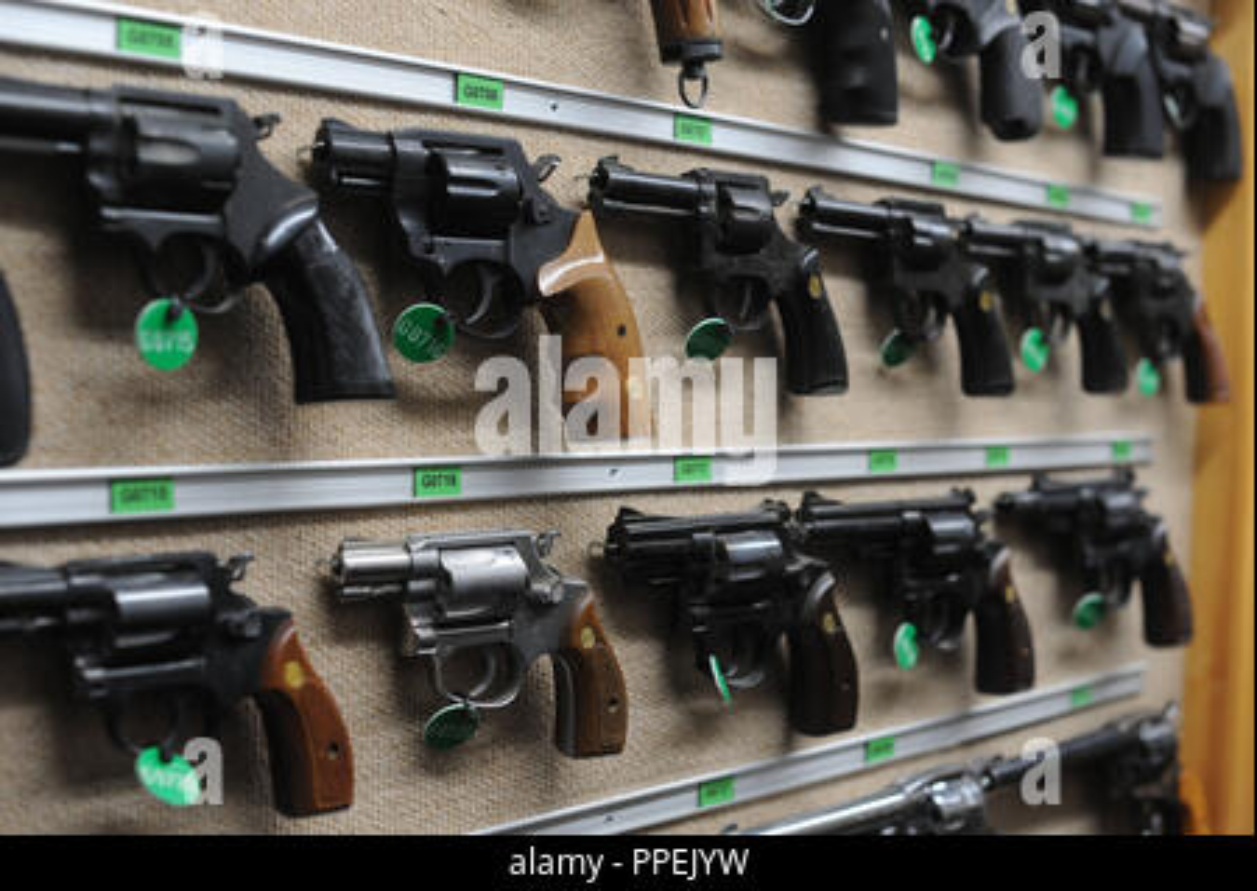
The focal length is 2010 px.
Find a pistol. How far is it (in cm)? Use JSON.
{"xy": [495, 629], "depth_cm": 101.5}
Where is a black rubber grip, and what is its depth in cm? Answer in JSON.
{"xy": [328, 322], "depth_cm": 94.2}
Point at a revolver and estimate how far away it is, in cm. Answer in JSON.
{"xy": [493, 241], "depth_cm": 100.5}
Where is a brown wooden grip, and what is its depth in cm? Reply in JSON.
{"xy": [596, 322], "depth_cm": 103.7}
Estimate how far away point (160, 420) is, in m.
0.937
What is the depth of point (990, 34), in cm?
126.0
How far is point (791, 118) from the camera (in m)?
1.186
